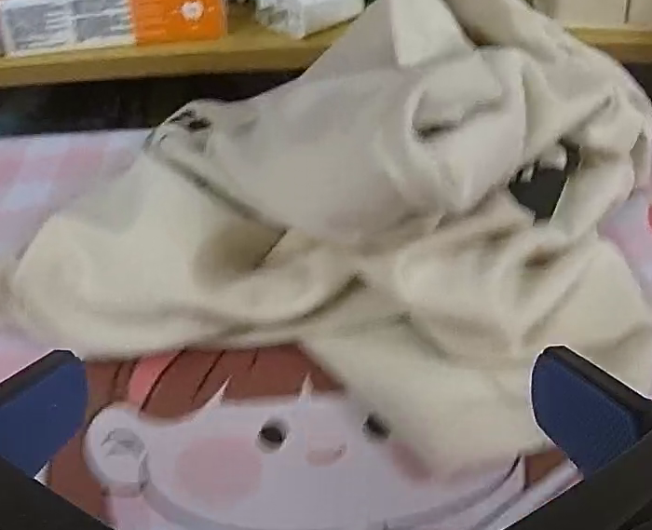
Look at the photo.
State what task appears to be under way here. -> The gripper seems to be handling a crumpled piece of fabric, perhaps to pick it up or fold it.
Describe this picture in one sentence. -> A rumpled beige cloth or garment lies on a pink surface printed with a cartoon face, with a gripper's blue-padded fingers at the lower edges and a wooden shelf holding boxes behind.
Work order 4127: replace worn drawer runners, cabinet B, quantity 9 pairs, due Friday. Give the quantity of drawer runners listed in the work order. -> The work order lists 9 pairs of drawer runners.
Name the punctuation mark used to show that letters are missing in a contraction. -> The apostrophe
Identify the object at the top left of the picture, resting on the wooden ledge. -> It is a white and orange box with printing on it.
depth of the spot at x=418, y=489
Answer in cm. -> 21.8cm
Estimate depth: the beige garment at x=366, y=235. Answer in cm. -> 21.6cm
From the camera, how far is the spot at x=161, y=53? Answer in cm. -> 39.3cm
